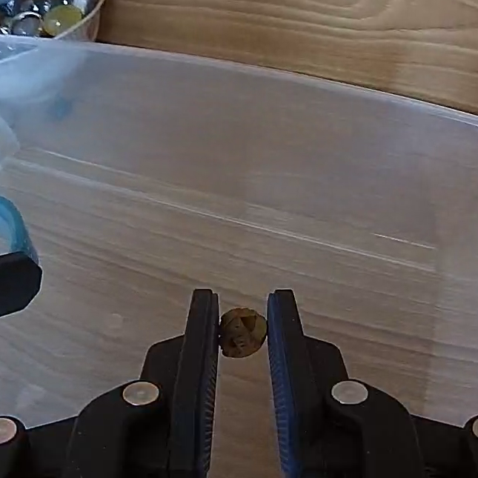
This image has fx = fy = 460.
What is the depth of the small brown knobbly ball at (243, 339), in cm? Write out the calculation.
Real size: about 1.4 cm
Edge pixels: (243, 307), (243, 358)
Size in pixels = 358 - 307 = 51 px
Depth = focal length * real size / size in pixels = 460 * 1.4 / 51 = 12.6 cm
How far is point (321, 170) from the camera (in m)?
0.181
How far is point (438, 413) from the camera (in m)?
0.146
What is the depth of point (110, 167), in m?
0.226
